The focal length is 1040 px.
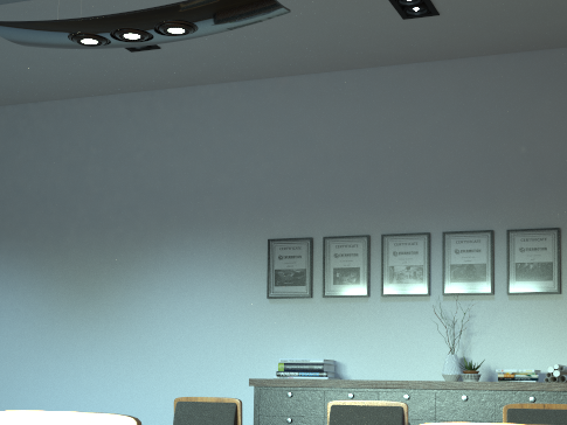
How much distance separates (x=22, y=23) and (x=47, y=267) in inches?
211

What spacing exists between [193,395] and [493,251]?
2707mm

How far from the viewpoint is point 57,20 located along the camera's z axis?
4.00m

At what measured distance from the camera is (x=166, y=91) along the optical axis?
9003 mm

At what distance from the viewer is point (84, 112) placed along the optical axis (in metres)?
9.28

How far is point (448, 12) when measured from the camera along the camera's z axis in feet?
23.4

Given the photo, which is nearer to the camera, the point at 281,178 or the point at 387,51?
the point at 387,51

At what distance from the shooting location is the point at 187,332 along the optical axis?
857cm

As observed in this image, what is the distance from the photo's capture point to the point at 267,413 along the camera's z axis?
742cm

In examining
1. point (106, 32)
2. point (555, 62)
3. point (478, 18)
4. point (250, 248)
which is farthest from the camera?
point (250, 248)

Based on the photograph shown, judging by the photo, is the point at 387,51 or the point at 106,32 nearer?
the point at 106,32

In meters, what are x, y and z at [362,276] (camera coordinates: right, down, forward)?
(0.62, 0.50, 8.08)

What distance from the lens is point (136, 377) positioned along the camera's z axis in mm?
8675

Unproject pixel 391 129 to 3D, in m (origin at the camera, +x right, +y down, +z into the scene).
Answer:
(0.84, -0.65, 8.21)

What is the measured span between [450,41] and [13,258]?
4.32m

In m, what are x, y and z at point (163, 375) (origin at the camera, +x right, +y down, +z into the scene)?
(-1.01, 1.36, 8.58)

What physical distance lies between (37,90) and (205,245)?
205 centimetres

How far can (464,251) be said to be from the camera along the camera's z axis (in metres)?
7.82

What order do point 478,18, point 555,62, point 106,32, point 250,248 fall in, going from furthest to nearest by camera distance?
point 250,248
point 555,62
point 478,18
point 106,32

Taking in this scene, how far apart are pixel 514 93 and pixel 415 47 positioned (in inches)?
32.6

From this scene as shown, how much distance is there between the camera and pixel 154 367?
8624mm

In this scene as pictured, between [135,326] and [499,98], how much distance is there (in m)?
3.52

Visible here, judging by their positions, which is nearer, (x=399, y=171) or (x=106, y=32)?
(x=106, y=32)
